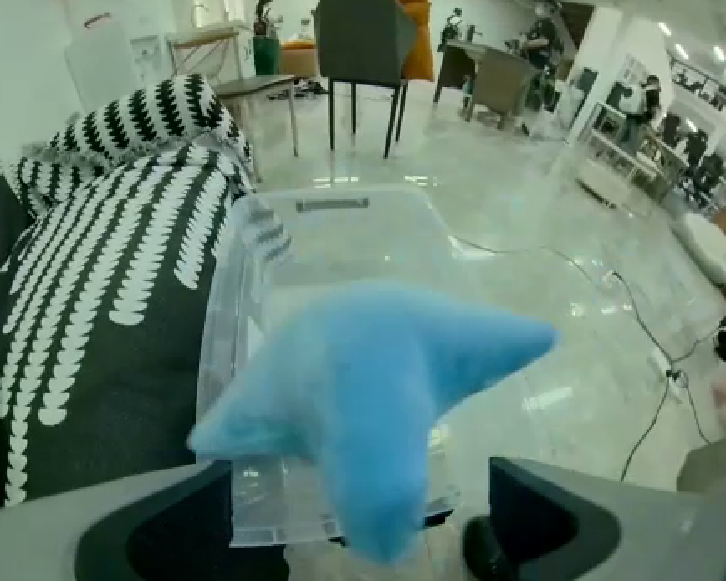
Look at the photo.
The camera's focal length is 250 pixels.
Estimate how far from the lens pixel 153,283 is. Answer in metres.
0.288 metres.

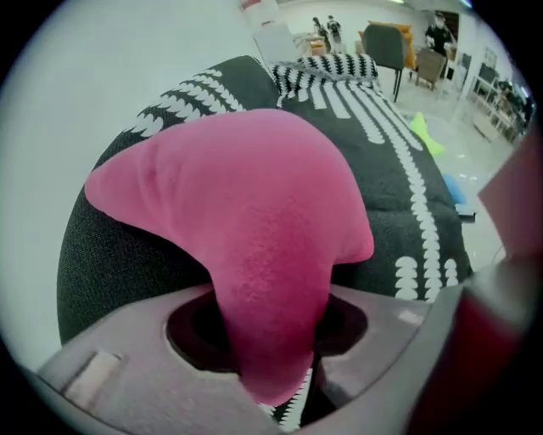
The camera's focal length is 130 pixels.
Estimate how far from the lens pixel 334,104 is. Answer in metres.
0.372 metres.

